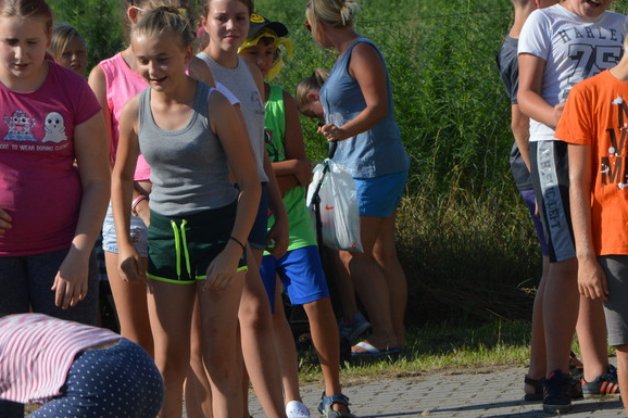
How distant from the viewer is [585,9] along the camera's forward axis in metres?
12.0

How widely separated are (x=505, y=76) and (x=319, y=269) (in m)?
1.70

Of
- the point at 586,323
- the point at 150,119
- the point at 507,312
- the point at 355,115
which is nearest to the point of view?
the point at 150,119

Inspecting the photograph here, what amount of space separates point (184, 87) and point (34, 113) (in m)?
0.65

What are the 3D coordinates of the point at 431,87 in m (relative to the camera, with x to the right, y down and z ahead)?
(0.95, -0.98, 20.25)

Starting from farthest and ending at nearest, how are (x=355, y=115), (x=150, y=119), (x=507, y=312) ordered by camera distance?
(x=507, y=312)
(x=355, y=115)
(x=150, y=119)

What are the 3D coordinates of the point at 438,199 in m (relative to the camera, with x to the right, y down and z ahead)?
(0.98, -0.08, 19.87)

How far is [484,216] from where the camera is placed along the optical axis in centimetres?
1939

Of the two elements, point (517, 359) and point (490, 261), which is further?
point (490, 261)

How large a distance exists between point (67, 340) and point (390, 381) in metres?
6.97

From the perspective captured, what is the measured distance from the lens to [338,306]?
1707 centimetres

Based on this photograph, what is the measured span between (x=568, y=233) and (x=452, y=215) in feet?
25.7

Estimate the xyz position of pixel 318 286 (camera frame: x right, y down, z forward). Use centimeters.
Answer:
(2, 37, 1210)

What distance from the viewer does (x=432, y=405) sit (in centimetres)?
1315

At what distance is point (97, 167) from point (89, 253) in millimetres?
491

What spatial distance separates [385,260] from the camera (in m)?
16.5

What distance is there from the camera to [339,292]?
17008mm

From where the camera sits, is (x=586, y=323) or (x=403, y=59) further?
(x=403, y=59)

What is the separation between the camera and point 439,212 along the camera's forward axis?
64.5 ft

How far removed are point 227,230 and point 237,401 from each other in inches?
26.5

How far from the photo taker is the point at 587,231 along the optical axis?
9.38 meters

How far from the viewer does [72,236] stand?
31.4 ft

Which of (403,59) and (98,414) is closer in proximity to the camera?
(98,414)
